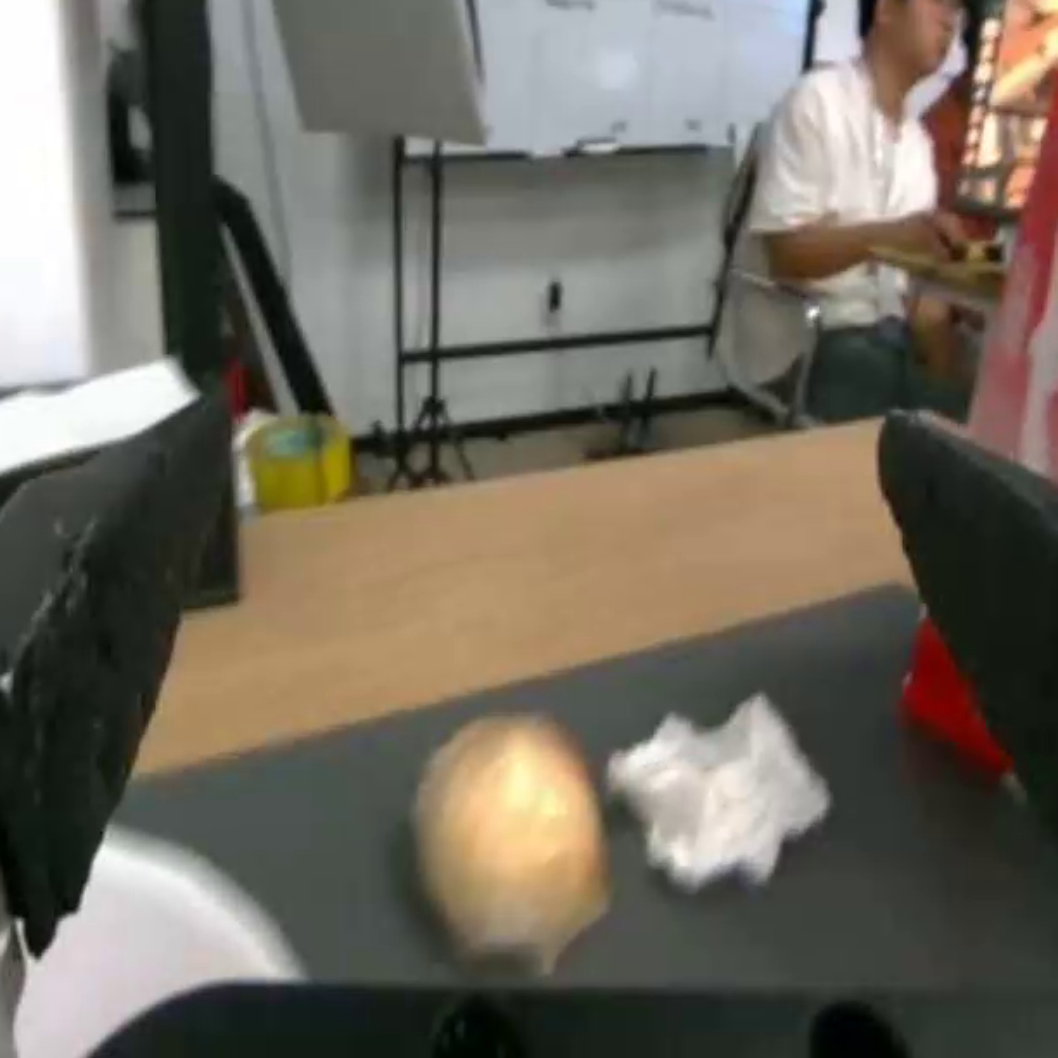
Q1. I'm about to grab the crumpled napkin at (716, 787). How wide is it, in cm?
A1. ~8.5 cm.

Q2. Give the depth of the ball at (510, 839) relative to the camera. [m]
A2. ~0.338 m.

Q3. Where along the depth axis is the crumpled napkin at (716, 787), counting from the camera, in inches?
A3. ~15.5 in.

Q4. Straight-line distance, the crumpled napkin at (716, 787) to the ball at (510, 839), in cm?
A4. ~11.2 cm.

